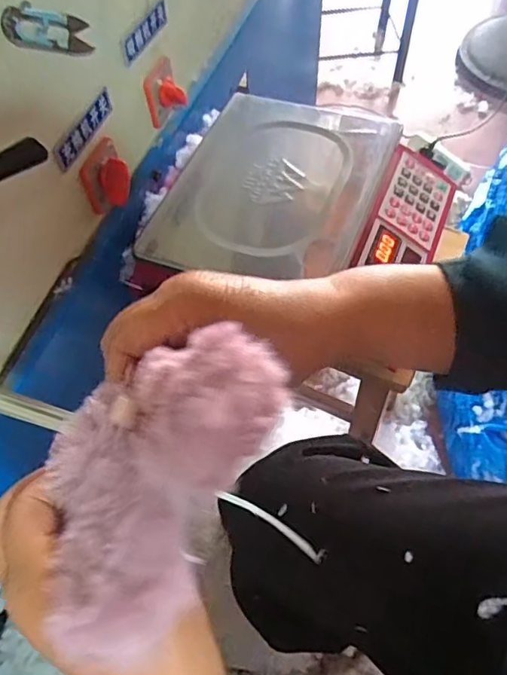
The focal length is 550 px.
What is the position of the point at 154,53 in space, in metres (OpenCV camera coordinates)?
(-0.114, -0.324, 0.648)

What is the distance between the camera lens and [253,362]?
19.2cm

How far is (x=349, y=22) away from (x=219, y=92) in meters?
0.551

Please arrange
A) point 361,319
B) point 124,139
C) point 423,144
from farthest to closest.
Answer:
point 423,144
point 124,139
point 361,319

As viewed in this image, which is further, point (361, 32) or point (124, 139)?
point (361, 32)

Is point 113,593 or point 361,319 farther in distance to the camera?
point 361,319

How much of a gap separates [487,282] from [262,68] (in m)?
1.325

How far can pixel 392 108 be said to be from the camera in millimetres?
1572

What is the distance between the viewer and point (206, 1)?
72.9cm

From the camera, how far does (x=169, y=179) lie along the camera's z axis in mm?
696

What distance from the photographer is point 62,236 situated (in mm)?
572

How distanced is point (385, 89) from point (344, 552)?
1483 millimetres

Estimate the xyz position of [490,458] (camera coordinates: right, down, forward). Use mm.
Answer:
(389, 199, 903)

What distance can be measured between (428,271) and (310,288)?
6.9cm

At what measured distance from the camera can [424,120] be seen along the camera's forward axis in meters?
1.557

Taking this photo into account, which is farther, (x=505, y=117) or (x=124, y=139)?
(x=505, y=117)

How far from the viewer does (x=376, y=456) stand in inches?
19.75

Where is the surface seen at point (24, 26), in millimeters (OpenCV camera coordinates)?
(-179, -242, 443)

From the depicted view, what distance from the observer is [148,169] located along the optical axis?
0.670 m

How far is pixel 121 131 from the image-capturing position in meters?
0.664

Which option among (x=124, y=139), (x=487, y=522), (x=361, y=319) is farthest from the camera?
(x=124, y=139)

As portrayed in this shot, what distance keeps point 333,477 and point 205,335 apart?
281 millimetres

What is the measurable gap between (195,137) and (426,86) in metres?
1.111
